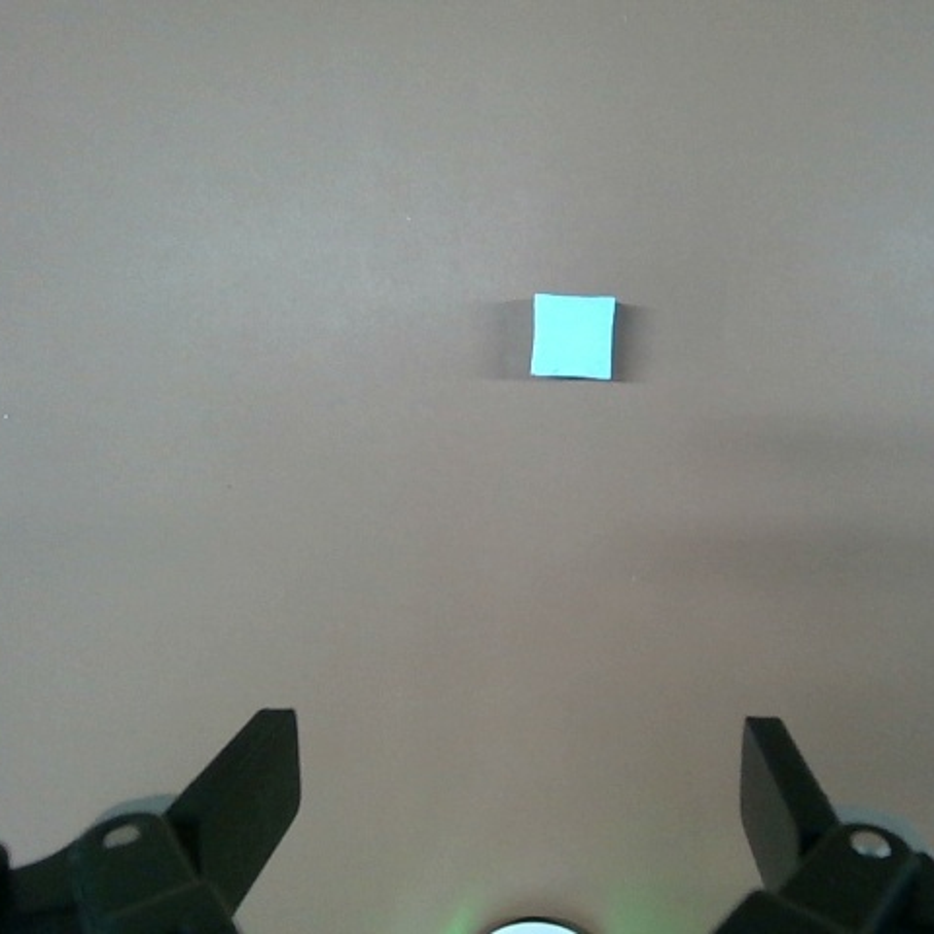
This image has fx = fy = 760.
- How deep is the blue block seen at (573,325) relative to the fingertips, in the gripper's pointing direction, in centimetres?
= 39.7
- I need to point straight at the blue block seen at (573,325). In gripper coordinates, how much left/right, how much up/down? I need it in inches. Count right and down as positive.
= [+0.5, -5.4]
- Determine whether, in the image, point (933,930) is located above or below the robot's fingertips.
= below
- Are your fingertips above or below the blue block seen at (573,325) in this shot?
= below
